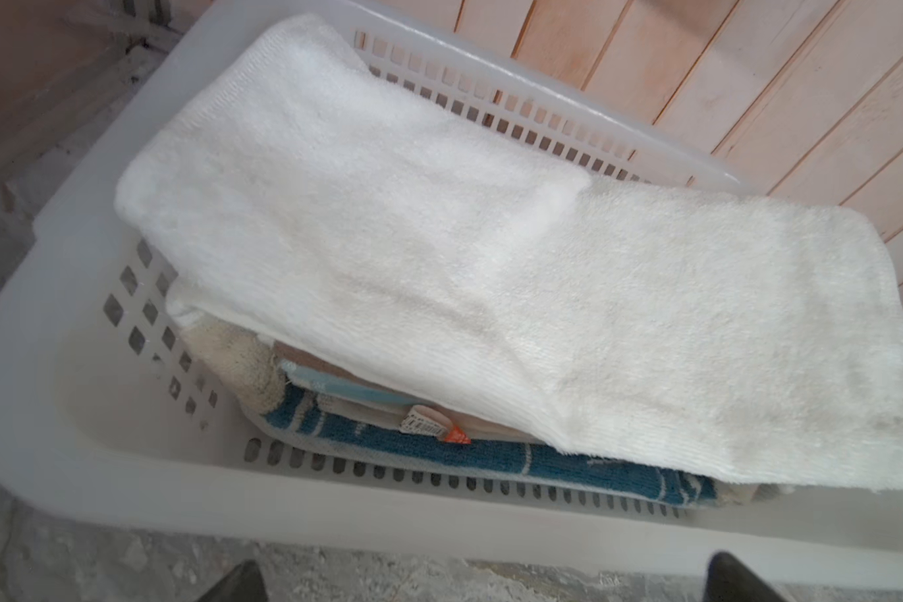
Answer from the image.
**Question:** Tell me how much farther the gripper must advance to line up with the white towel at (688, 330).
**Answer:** approx. 13.6 centimeters

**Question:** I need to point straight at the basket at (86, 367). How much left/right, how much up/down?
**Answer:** left: 10.1 centimeters, up: 2.8 centimeters

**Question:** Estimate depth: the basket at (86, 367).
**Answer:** approx. 11.4 centimeters

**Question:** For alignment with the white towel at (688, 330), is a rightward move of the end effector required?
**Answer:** yes

